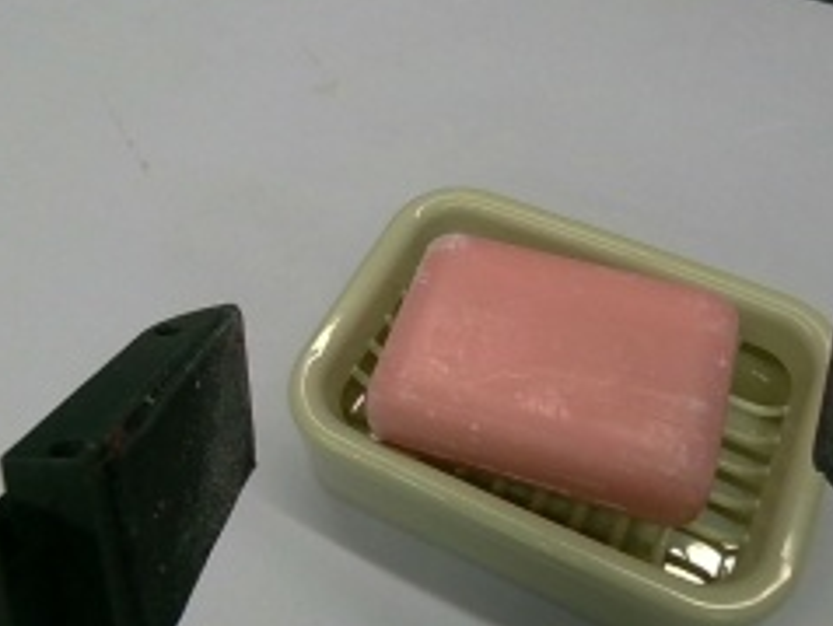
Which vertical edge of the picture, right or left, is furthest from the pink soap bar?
left
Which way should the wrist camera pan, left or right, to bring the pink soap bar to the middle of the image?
right
